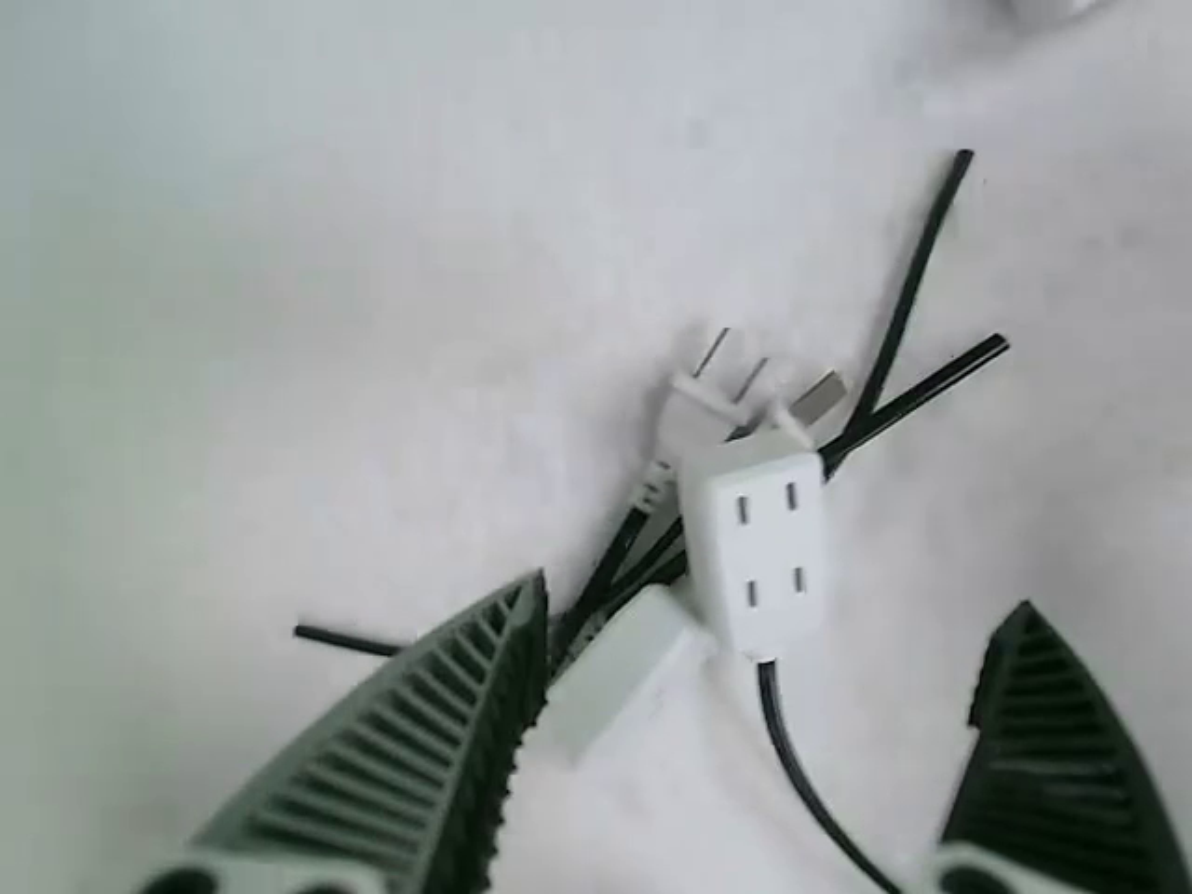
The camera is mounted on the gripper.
<question>The plug at (751,492) length, in centimetres?</question>
<answer>5.5</answer>
<question>Ignore everything else; how wide is the plug at (751,492), in centimetres?</question>
<answer>3.2</answer>
<question>camera to the plug at (751,492) distance pls
I need it in centimetres.</question>
<answer>19.7</answer>
